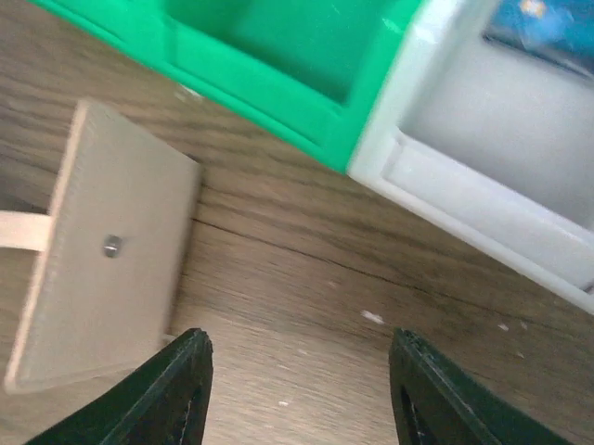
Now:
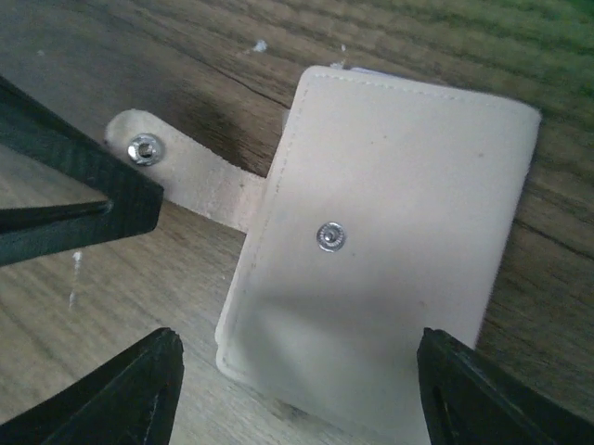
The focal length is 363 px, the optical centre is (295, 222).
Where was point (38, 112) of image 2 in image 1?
moved
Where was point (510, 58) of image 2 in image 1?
[230, 144]
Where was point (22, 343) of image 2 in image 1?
out of view
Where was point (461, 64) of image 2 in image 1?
[205, 151]
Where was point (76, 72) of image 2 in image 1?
out of view
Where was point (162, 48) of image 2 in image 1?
[24, 167]
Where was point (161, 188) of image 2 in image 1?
moved
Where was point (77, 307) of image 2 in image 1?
out of view
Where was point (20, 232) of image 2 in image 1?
out of view
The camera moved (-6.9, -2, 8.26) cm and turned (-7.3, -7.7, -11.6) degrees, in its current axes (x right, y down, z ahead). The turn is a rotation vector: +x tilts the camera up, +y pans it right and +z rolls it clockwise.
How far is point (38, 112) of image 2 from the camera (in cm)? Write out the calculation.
Same point in image 1: it moved, so can't triangulate
Depth by eye ≈ 9.2 cm
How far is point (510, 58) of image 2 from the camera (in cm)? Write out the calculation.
Same point in image 1: (230, 144)
Lens distortion: small
Corrected for the turn = (230, 144) rotated by (7.3, 7.7, 11.6) degrees = (300, 88)
Shift in x = 300 − 510 = -210 px
Pixels from centre = 300 − 295 = 5 px
Depth = (focal length × move right − pixels from centre × move ahead) / shift = (363 × (-6.9) − 5 × 8.26) / (-210) = (-2504.7 − 41.3) / (-210) = -2546 / (-210) = 12.1 cm
